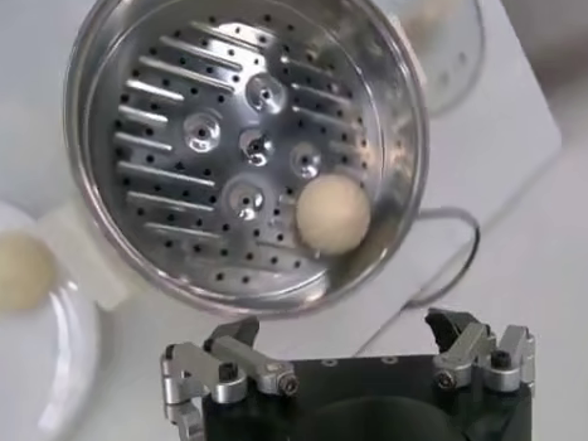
What's the distance from my viewpoint to the spot at pixel <315, 130> in cm?

The camera is 42.3 cm from the spot at pixel <315, 130>.

how far behind the spot at pixel <120, 127>, depth-wise, is the spot at pixel <152, 345> in cm?

Something like 14.8 cm.

distance from camera to the spot at pixel <103, 347> in cm?

About 49.1 cm from the camera.

How far do you reckon the spot at pixel <120, 127> is from the spot at pixel <103, 347> in cm?

Just about 26.8 cm.

